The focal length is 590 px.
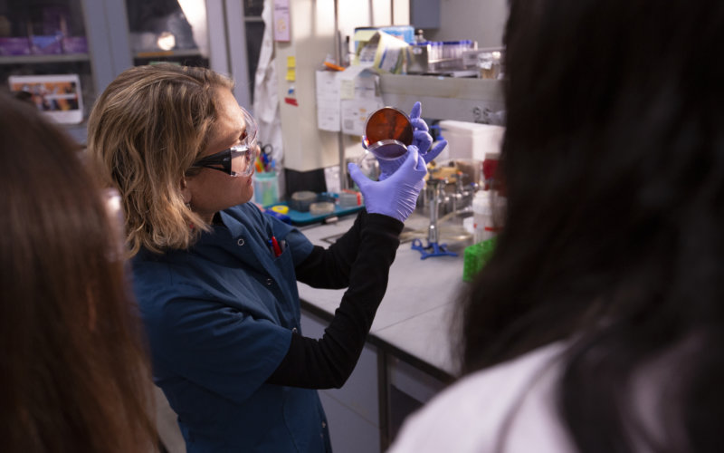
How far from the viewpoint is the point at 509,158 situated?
0.55m

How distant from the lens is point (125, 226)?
3.98 ft

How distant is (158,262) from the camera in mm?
1198

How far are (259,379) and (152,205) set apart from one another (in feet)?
1.36

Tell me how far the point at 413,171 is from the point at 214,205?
475 millimetres

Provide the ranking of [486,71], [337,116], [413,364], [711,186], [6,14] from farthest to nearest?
1. [6,14]
2. [337,116]
3. [486,71]
4. [413,364]
5. [711,186]

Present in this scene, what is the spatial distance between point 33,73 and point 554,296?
345 cm

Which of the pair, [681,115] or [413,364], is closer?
[681,115]

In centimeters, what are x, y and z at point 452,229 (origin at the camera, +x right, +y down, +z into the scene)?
(38, 1, 248)

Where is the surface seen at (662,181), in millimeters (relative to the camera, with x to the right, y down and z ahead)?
(214, -32, 418)

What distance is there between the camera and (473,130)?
2.67 m

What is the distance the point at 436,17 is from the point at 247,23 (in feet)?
3.56

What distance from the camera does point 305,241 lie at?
5.18ft

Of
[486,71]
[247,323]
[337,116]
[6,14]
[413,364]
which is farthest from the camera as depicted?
[6,14]

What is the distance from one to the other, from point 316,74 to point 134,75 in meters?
1.55

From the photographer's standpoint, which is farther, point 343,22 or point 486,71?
point 343,22

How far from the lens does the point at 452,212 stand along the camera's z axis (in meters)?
2.59

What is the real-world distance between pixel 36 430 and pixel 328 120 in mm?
2255

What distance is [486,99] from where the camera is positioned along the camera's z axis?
74.2 inches

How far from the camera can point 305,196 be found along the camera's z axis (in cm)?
273

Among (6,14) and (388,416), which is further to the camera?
(6,14)

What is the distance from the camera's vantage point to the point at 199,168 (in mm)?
1269

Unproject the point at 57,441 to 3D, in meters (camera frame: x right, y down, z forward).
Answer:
(-0.31, 0.22, 0.59)
